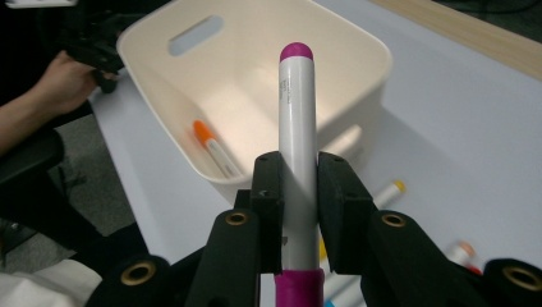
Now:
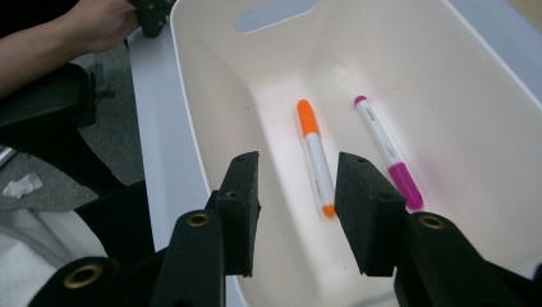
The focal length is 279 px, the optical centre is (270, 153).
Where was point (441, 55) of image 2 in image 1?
[306, 25]
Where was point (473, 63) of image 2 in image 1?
[319, 19]
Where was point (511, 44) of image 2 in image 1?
[373, 22]
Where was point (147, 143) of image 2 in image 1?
[123, 168]
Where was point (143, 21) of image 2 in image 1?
[100, 79]
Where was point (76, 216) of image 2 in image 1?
[71, 262]
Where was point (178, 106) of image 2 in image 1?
[143, 134]
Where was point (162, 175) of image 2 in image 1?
[141, 187]
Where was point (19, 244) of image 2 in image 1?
[26, 281]
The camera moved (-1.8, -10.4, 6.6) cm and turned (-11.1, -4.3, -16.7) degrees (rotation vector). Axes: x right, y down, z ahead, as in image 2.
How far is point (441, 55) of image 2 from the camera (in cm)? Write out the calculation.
Same point in image 1: (306, 25)
Lens distortion: small
With the camera's turn undone = (306, 25) rotated by (11.1, 4.3, 16.7) degrees = (382, -28)
Parallax in y = -28 - 55 = -83 px
Pixels from centre = -28 - 153 = -181 px
Depth = (focal length · move down - pixels from centre · move ahead) / parallax = (279 · (-10.4) - (-181) · 6.6) / (-83) = (-2901.6 - (-1194.6)) / (-83) = -1707 / (-83) = 20.6 cm
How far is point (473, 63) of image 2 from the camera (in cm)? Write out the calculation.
Same point in image 1: (319, 19)
Lens distortion: small
With the camera's turn undone = (319, 19) rotated by (11.1, 4.3, 16.7) degrees = (398, -32)
Parallax in y = -32 - 63 = -95 px
Pixels from centre = -32 - 153 = -185 px
Depth = (focal length · move down - pixels from centre · move ahead) / parallax = (279 · (-10.4) - (-185) · 6.6) / (-95) = (-2901.6 - (-1221)) / (-95) = -1680.6 / (-95) = 17.7 cm
